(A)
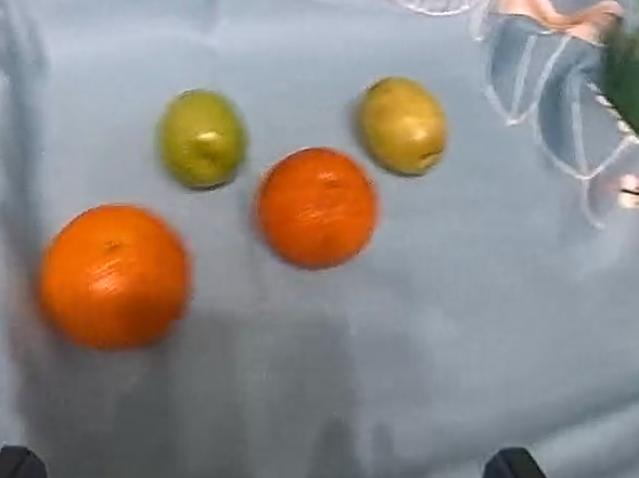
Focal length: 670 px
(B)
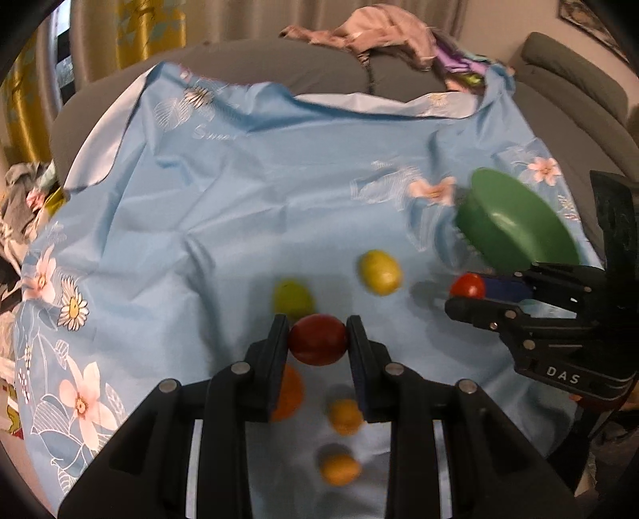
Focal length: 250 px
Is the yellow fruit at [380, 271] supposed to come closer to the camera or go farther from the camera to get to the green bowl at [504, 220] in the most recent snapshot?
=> Farther
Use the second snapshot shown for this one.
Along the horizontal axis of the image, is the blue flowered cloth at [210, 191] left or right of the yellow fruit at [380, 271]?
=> Left
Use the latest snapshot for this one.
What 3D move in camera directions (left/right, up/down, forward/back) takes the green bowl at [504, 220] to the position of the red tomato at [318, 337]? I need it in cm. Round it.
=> Left by 30 centimeters, then down by 10 centimeters, then back by 21 centimeters
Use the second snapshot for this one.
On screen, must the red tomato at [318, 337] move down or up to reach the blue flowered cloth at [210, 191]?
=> Up
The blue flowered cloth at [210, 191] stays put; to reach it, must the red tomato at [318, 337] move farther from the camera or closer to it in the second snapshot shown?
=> Farther
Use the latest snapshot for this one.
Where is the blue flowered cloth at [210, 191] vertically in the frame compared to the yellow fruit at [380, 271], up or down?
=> Up
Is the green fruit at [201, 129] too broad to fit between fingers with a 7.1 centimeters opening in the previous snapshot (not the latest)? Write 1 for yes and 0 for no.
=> 0
